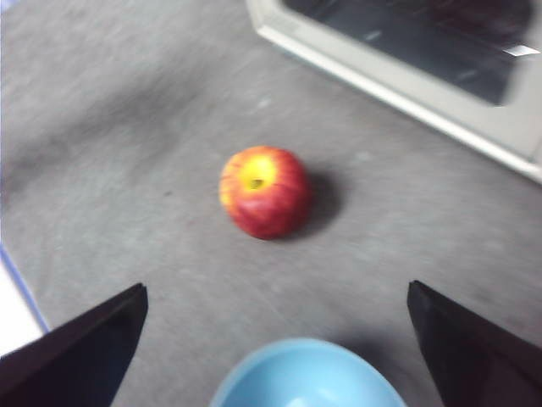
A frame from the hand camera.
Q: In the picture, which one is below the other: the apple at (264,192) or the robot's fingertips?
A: the robot's fingertips
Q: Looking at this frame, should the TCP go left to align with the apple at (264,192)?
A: yes
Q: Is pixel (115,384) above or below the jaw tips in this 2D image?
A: below
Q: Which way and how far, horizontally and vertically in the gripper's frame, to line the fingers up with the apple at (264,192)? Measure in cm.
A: left: 1.0 cm, down: 2.2 cm
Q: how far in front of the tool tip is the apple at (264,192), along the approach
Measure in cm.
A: 15.8 cm
